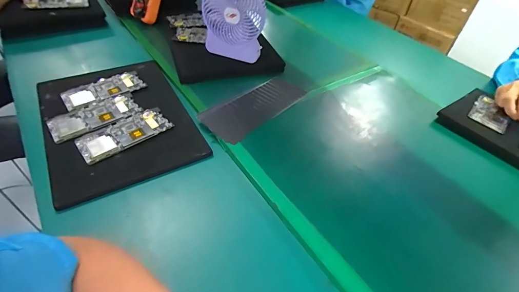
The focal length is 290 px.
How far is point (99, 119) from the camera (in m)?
0.548
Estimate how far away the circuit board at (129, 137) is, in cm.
52.7
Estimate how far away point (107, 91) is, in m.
0.602
